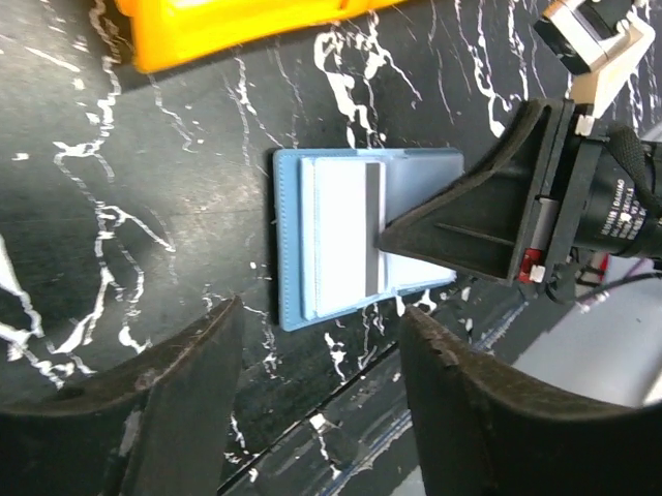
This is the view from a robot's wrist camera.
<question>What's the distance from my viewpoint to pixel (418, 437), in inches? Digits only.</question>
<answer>4.4</answer>
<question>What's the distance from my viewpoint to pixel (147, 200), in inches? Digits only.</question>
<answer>8.3</answer>
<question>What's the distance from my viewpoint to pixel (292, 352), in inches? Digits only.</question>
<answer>11.0</answer>
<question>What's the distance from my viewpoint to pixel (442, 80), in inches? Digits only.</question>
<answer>12.5</answer>
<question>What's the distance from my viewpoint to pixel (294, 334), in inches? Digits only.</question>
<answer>10.9</answer>
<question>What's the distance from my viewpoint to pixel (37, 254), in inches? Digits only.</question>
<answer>7.3</answer>
